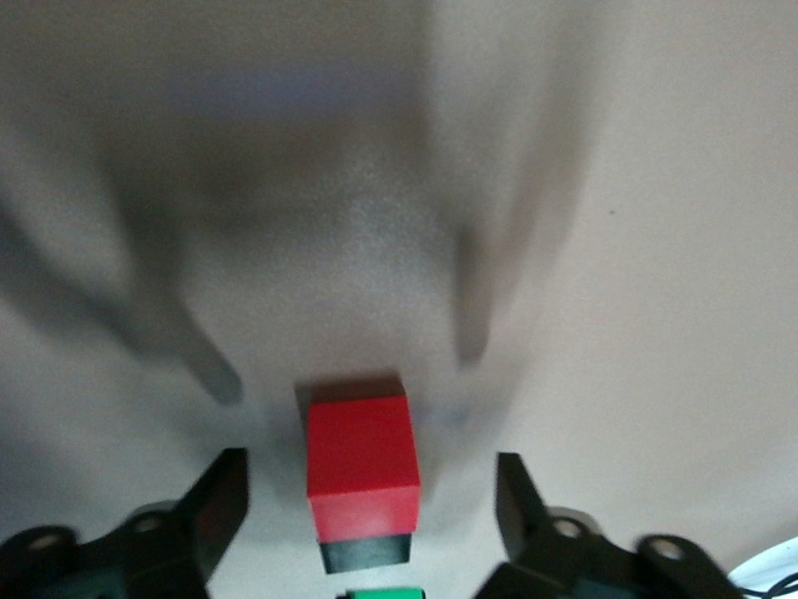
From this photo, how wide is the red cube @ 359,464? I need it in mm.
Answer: 32 millimeters.
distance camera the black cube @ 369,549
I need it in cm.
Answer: 16.1 centimeters.
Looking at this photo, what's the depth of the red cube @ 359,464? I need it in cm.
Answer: 14.2 centimeters.
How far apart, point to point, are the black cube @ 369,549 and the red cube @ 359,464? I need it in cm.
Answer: 3.9 centimeters.
